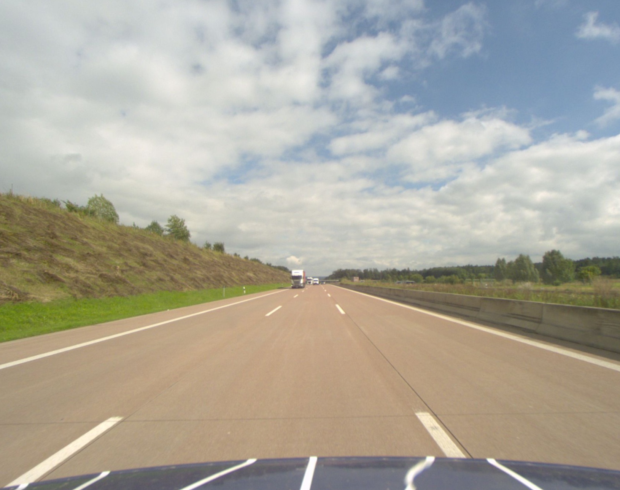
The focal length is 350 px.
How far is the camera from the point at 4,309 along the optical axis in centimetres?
1513

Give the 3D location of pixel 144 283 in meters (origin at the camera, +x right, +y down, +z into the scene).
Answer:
(-14.59, 3.50, 30.58)

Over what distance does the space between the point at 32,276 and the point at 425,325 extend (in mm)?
21352

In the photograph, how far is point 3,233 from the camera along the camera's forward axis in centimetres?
2197

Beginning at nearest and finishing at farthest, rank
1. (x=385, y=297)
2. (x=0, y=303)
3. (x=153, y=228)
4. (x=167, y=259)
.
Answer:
(x=0, y=303) < (x=385, y=297) < (x=167, y=259) < (x=153, y=228)

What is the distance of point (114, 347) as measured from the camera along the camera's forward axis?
9.32 metres

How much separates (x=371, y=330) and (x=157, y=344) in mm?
6395

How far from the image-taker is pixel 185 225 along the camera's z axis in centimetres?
7921

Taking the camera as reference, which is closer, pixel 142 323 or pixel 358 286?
pixel 142 323

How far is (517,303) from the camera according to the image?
34.0 feet

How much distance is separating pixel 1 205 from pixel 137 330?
23.7 m

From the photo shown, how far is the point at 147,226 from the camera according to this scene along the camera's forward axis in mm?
66294

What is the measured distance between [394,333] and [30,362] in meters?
9.27

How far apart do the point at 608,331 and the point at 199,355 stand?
8.74 m

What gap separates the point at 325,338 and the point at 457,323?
17.4 feet

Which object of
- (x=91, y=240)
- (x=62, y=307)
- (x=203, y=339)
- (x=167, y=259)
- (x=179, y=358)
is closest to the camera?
(x=179, y=358)

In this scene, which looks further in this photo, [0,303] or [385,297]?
[385,297]

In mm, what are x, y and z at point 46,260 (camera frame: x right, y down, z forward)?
(-16850, 1068, 22450)

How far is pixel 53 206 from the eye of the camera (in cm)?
3555

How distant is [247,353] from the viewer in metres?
7.93

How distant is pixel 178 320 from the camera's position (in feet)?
51.6

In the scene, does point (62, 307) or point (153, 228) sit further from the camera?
point (153, 228)

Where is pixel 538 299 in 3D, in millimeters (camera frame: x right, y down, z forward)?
(6922, 1669, 10294)
